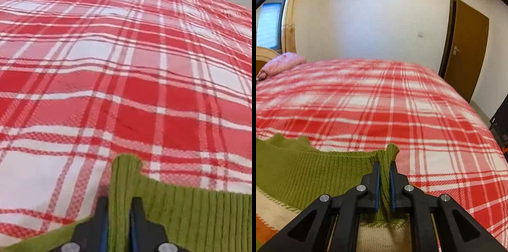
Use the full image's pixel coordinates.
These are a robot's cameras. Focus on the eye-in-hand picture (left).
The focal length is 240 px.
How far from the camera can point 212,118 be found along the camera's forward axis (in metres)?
0.209

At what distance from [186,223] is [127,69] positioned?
16.2 cm

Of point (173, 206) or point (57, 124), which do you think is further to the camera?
point (57, 124)

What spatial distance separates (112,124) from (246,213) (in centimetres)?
11.7

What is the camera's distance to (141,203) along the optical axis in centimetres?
11.2

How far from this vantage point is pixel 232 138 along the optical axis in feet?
0.644

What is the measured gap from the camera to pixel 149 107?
201mm

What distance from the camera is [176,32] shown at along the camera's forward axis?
34.7cm

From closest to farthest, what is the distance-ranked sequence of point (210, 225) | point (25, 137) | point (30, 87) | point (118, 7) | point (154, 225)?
1. point (154, 225)
2. point (210, 225)
3. point (25, 137)
4. point (30, 87)
5. point (118, 7)

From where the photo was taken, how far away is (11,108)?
0.175 m

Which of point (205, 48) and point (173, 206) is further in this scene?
point (205, 48)

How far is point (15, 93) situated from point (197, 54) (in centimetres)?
23.4

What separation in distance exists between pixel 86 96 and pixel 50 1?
0.990ft

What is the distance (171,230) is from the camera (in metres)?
0.122

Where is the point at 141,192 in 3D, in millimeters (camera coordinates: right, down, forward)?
(9, 39, 133)

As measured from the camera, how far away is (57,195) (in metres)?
0.129

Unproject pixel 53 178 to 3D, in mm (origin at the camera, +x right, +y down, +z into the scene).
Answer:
(-45, 32, 137)
